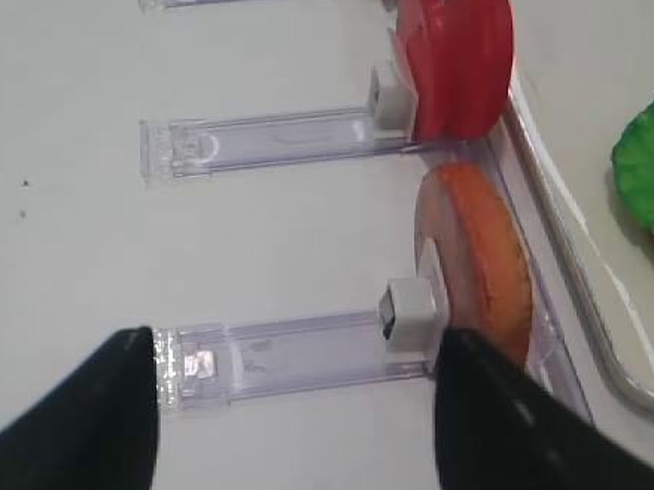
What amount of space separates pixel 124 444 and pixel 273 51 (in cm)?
36.5

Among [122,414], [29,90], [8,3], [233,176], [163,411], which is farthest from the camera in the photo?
[8,3]

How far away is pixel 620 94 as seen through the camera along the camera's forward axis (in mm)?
420

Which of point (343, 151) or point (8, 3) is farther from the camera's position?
point (8, 3)

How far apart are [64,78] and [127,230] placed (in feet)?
0.39

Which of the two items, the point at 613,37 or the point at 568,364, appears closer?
the point at 568,364

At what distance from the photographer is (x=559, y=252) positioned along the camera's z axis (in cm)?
36.3

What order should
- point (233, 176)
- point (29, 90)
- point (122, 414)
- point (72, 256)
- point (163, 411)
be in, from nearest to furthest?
point (122, 414) → point (163, 411) → point (72, 256) → point (233, 176) → point (29, 90)

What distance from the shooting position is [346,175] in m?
0.39

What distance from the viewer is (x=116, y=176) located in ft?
1.25

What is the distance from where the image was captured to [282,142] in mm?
398

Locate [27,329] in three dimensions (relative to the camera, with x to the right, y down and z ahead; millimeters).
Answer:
(-138, 39, 336)

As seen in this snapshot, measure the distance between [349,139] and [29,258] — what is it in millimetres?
177

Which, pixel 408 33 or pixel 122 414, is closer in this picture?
pixel 122 414

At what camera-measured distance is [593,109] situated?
1.358ft

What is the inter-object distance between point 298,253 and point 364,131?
86 millimetres

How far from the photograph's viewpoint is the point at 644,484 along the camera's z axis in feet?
0.25

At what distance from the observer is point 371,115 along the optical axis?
39.8 centimetres

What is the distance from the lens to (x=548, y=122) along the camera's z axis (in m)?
0.41

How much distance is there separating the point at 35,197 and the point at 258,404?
0.16 meters

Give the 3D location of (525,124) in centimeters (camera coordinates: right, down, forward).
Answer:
(10.7, -6.6, 39.8)

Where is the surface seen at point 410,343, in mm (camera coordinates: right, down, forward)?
(35, 41, 315)

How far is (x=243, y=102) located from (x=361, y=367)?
6.72 inches
